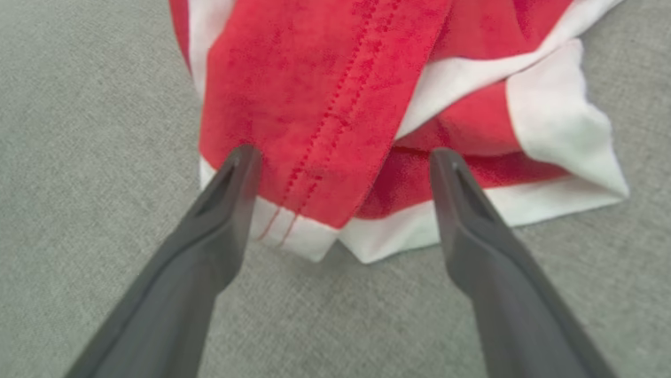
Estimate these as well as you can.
Question: Camera-wise, the point at (279, 213) or the point at (385, 220), which is closer? Use a full sentence.
Answer: Comparing the point at (279, 213) and the point at (385, 220), the smaller distance from the camera belongs to the point at (279, 213).

Question: Estimate how far from the lens the point at (422, 73) is. Measure in inches. Use a full sentence.
Answer: The camera sees the point at (422, 73) at a depth of 4.7 inches.

Question: Range to the point at (303, 282) in inches? Use a full sentence.
Answer: Measured from the camera, the point at (303, 282) is 5.5 inches away.

Question: More than 2 inches between the camera and the point at (656, 159)? (yes/no)
Answer: yes

